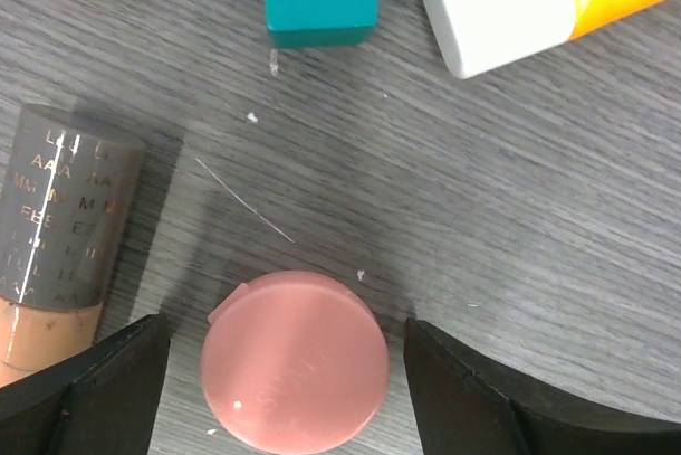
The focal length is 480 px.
The horizontal direction the tan tube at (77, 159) must move in the image to reach the pink round compact is right.
Toward the pink round compact, the tan tube must move in the image in this vertical direction: down.
